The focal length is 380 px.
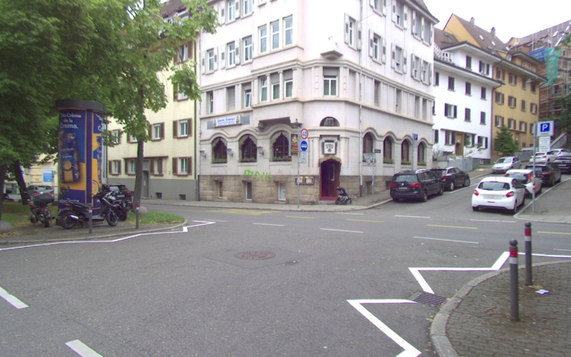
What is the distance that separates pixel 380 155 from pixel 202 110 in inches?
541

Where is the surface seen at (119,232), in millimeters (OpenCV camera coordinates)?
(-5305, 1691, 11871)

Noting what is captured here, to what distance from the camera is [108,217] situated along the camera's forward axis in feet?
45.5

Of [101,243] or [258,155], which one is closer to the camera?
[101,243]

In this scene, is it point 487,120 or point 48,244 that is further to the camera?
point 487,120

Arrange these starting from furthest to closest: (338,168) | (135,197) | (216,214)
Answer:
(135,197)
(338,168)
(216,214)

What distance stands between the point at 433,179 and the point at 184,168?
18298mm

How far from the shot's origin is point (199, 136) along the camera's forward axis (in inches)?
1117

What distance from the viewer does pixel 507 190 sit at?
1613cm

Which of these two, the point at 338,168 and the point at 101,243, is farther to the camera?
the point at 338,168

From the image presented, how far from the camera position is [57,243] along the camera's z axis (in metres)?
9.97

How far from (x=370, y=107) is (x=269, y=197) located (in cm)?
907

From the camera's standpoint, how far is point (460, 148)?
40577mm

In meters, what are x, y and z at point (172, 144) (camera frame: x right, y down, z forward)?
(-9.25, -2.75, 30.57)

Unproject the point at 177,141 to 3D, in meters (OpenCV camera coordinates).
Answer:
(-8.72, -2.89, 30.12)

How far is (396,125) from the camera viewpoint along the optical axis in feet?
92.3

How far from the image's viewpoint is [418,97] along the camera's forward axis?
30.8 m

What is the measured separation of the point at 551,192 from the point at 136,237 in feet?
75.5

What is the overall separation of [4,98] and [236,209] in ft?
48.6

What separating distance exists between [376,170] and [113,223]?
1749 cm

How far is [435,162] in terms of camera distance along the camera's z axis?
35281 mm

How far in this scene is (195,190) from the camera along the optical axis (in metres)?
28.5

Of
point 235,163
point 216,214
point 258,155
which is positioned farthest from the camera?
point 235,163
